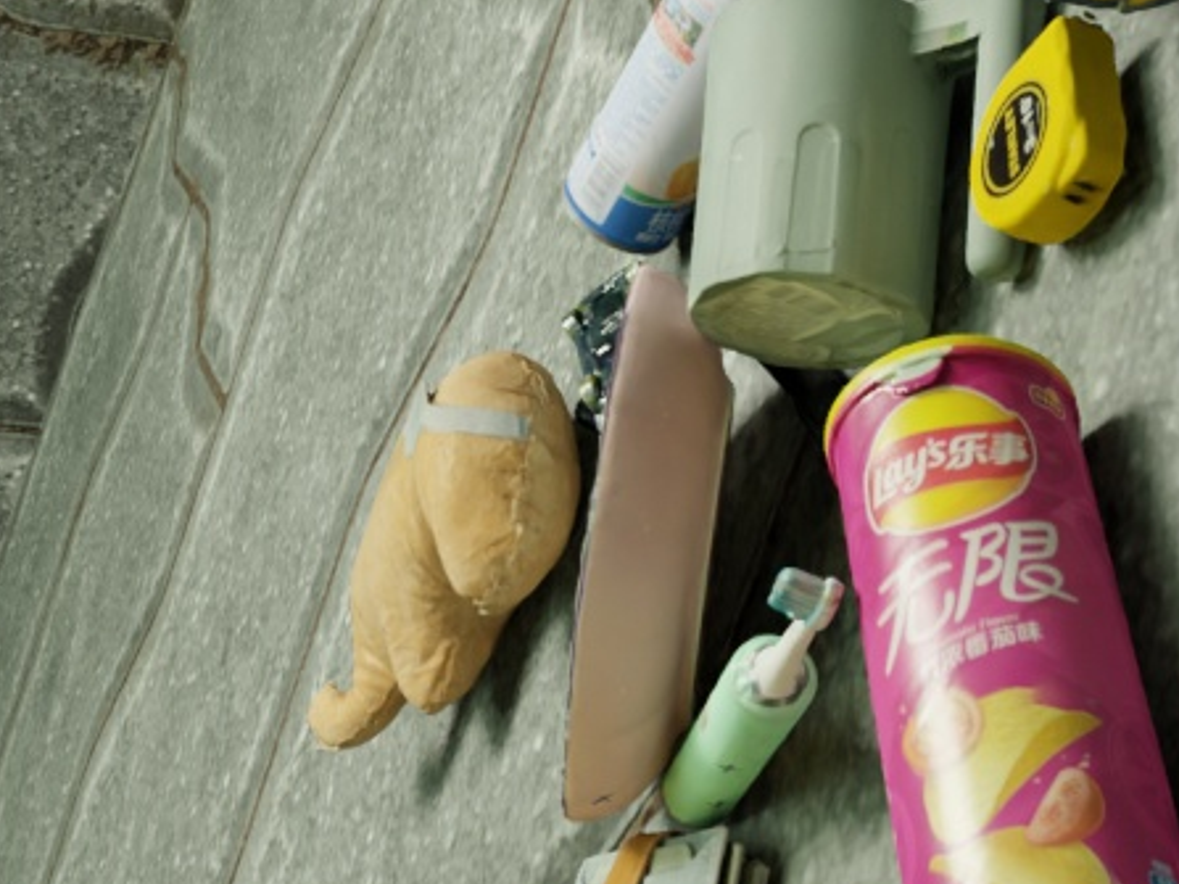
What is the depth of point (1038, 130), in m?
0.694
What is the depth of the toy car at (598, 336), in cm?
98.3
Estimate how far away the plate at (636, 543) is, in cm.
83.3
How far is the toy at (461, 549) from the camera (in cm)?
108.2
